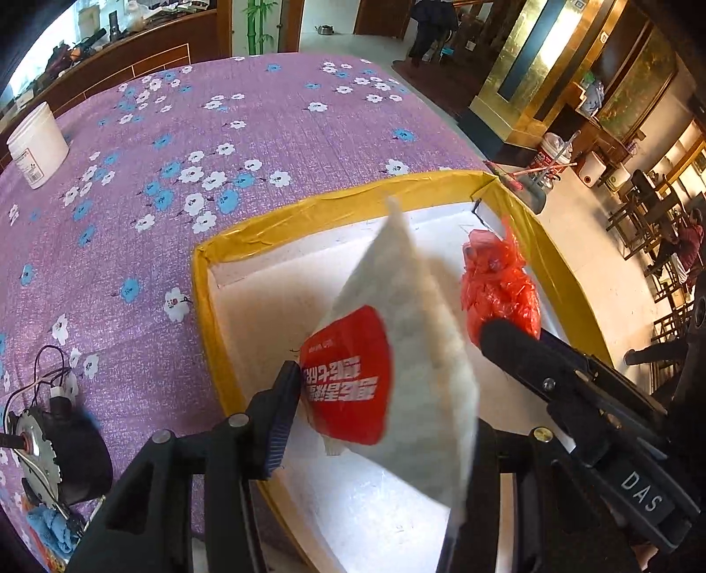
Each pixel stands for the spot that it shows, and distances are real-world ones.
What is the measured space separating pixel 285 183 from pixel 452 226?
0.459 feet

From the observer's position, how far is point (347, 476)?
0.408ft

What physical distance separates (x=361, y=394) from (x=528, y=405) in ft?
0.503

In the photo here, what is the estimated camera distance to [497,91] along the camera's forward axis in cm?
128.0

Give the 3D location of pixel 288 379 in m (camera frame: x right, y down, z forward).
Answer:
(-0.025, 0.032, 0.101)

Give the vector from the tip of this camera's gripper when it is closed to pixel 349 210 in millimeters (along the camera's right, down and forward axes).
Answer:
(-1, -88, 30)

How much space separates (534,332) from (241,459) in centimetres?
11.9

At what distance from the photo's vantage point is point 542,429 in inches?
2.47

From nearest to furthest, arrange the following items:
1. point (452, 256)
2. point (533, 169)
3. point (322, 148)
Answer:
point (452, 256), point (322, 148), point (533, 169)

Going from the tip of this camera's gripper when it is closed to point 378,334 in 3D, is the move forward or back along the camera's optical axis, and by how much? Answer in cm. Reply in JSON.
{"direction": "back", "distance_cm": 5.6}

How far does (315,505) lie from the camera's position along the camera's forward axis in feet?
0.375

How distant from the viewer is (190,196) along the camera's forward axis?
182 millimetres

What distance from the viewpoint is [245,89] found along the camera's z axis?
26.6cm

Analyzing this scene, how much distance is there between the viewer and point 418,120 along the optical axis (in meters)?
0.278

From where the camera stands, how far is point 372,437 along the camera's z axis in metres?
0.074

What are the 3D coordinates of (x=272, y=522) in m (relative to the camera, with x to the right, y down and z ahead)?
(-0.044, 0.125, 0.107)

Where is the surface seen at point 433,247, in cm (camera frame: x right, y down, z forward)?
(6.1, -3.7, 19.3)

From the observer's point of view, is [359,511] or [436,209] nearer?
[359,511]

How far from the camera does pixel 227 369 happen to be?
0.107 meters

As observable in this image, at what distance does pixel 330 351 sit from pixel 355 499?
0.095 m

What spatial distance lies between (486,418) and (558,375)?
0.285ft

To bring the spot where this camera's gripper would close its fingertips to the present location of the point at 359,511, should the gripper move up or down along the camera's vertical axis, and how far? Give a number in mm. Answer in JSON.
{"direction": "down", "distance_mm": 84}

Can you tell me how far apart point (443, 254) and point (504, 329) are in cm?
10.3

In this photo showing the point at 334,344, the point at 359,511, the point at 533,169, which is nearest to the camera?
the point at 334,344

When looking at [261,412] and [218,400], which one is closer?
[261,412]

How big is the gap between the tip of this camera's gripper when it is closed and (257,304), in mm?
70

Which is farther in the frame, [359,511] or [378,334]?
[359,511]
